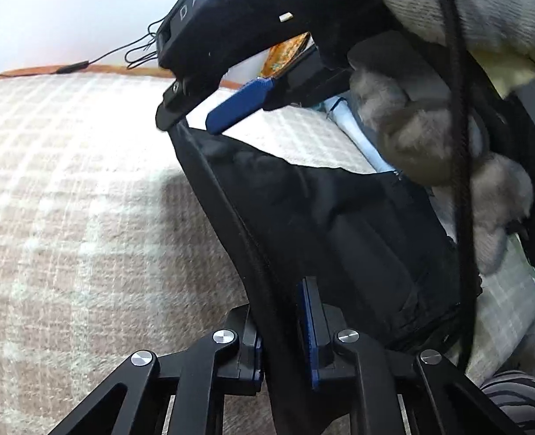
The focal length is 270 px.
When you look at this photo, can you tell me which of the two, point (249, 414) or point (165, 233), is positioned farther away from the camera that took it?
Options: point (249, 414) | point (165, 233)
point (165, 233)
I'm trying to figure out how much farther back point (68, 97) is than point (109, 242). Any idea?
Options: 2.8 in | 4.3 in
4.3 in
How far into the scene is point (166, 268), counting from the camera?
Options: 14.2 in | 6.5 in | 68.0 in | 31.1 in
6.5 in
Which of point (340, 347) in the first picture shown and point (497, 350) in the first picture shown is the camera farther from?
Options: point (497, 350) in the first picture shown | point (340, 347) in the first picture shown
point (497, 350) in the first picture shown
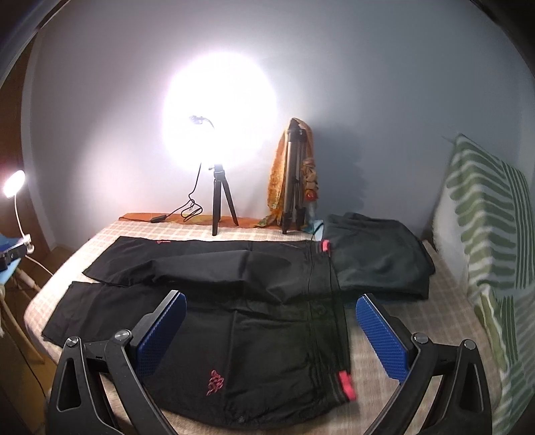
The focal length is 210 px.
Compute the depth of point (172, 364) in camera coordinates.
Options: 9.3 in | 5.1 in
9.3 in
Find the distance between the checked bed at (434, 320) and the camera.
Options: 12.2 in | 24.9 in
12.2 in
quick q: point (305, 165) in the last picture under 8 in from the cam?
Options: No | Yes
No
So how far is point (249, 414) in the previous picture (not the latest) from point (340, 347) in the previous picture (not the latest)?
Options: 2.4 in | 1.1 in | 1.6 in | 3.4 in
3.4 in
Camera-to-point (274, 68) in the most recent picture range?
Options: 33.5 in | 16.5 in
16.5 in
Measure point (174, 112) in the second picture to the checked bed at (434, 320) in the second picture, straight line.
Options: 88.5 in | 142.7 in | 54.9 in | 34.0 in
34.0 in
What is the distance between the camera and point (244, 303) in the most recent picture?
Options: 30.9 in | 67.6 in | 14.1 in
14.1 in
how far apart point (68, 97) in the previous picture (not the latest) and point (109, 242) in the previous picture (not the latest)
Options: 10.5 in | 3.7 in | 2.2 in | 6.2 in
10.5 in
